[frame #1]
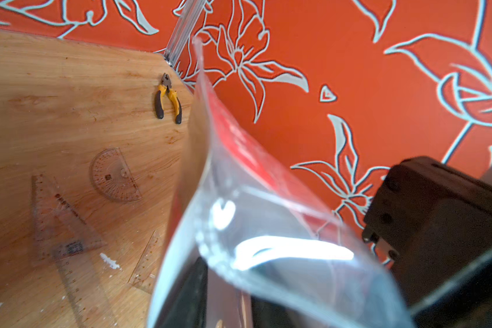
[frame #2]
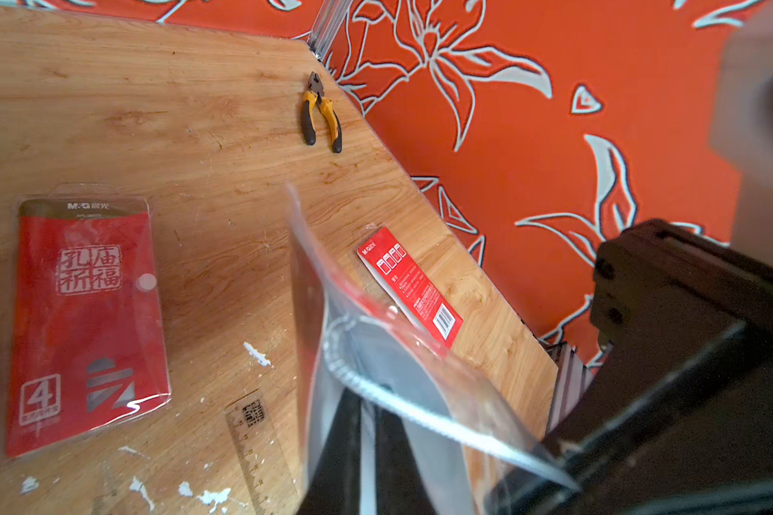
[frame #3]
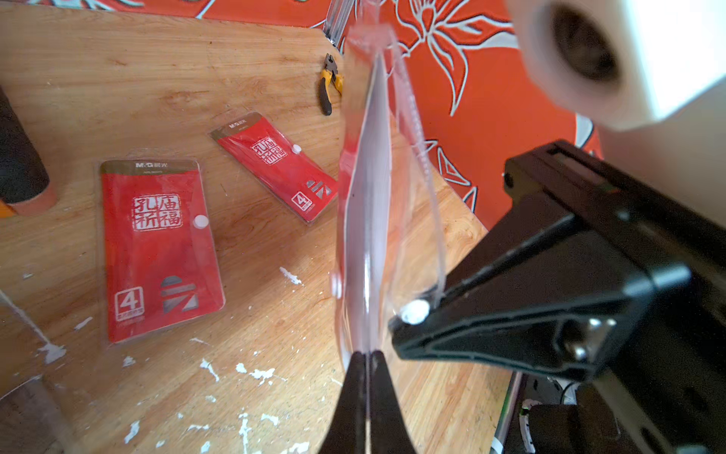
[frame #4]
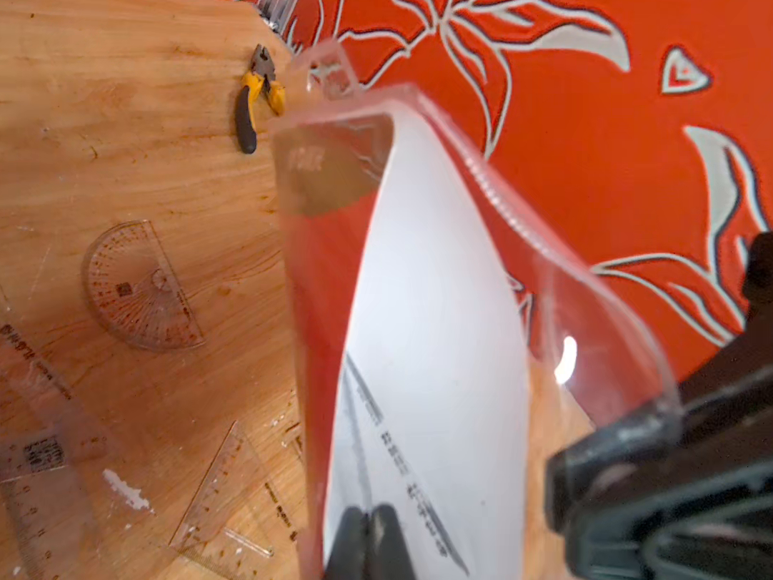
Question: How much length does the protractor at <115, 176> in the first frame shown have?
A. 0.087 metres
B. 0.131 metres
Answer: A. 0.087 metres

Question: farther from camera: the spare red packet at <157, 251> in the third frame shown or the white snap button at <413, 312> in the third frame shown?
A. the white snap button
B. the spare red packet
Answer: B. the spare red packet

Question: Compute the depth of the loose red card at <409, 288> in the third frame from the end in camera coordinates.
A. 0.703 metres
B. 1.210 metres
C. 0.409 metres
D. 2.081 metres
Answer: C. 0.409 metres

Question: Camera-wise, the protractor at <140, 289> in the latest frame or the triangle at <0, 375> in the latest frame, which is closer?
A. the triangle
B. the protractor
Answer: A. the triangle

